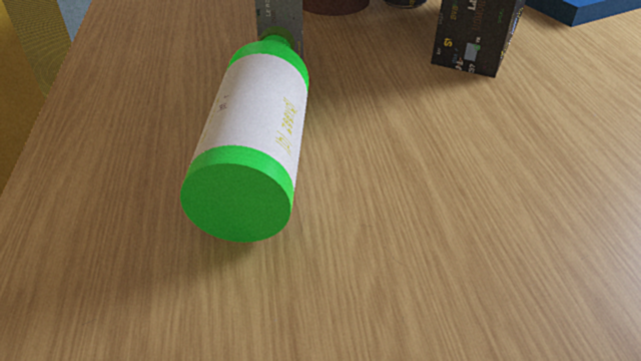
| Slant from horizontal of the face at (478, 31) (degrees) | 90 |
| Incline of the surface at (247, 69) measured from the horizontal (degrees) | 12 |
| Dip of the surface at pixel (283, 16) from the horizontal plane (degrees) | 90 |
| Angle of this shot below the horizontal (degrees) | 42 |
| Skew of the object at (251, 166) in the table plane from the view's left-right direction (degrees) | 87 |
